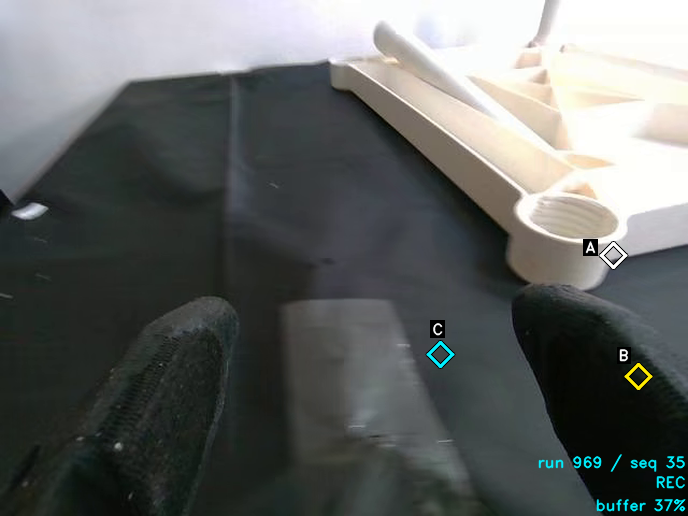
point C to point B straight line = 13.7 cm
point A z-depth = 24.0 cm
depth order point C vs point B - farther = point C
